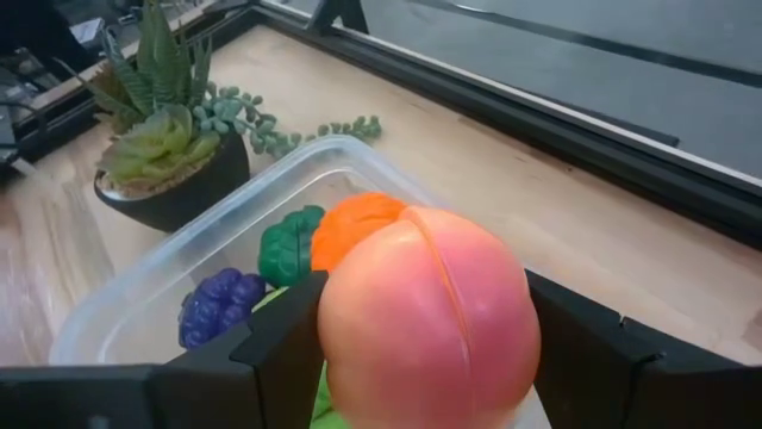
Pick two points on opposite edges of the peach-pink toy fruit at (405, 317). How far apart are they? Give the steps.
True size ≈ 4.6 cm
Endpoints: (318, 317), (536, 317)
Size in the image = 536 - 318 = 218 px
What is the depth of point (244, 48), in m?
0.47
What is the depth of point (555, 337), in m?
0.08
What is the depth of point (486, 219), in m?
0.24
